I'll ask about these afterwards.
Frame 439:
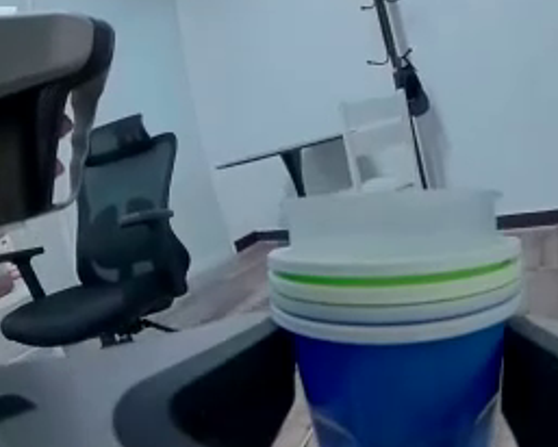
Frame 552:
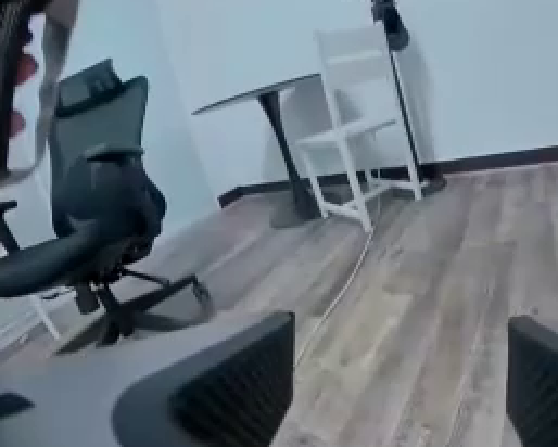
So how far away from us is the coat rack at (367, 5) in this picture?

Looks like 1.40 meters.

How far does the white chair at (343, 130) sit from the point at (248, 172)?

Somewhere around 1.45 meters.

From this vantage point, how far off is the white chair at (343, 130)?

Maybe 1.36 meters.

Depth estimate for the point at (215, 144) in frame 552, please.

I'd estimate 2.78 meters.

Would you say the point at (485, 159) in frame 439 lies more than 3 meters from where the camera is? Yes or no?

No.

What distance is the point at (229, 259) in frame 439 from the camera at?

About 2.73 meters from the camera.

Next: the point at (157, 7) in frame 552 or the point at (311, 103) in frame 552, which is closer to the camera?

The point at (311, 103) in frame 552, it seems.

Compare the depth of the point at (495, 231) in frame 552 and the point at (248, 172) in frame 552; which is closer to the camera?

That's the point at (495, 231) in frame 552.

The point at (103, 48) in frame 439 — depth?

Depth: 0.13 meters.

